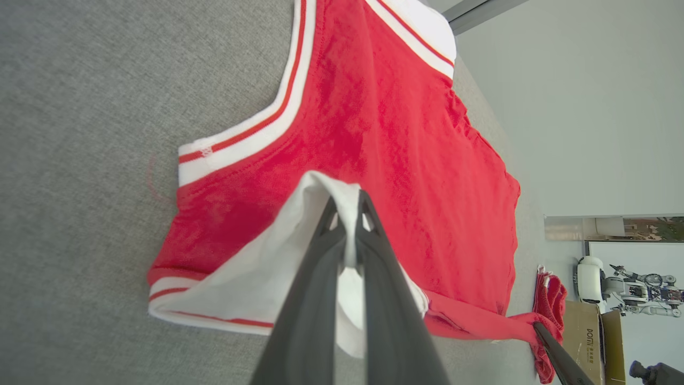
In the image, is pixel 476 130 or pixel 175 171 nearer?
pixel 175 171

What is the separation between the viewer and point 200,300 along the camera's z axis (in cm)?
12.7

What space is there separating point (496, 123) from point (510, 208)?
0.148 metres

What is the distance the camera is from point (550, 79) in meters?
0.691

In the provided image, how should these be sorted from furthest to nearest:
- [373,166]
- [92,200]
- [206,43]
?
[373,166], [206,43], [92,200]

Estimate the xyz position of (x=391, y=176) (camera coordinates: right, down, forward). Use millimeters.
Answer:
(42, -7, 223)

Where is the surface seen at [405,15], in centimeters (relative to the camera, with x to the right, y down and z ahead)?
(5.8, -15.6, 23.6)

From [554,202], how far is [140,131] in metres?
1.381

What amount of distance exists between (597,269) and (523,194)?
3.303 metres

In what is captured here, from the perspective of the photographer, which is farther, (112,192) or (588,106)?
(588,106)

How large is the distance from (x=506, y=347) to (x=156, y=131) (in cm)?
50.8

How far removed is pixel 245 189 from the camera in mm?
146

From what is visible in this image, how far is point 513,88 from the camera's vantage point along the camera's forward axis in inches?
29.49

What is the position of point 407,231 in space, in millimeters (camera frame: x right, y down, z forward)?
(57, 42, 230)

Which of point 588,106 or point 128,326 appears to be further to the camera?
point 588,106

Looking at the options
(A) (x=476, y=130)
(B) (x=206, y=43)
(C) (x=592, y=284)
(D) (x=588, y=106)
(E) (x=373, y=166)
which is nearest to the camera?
(B) (x=206, y=43)

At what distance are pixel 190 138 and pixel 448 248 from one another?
249mm

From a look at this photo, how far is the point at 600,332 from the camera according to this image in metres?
1.906

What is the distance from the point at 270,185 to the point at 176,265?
0.205 feet

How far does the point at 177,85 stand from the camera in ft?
0.428

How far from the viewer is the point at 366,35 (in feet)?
0.636

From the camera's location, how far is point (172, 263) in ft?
0.415

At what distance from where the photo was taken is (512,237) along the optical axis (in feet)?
1.336
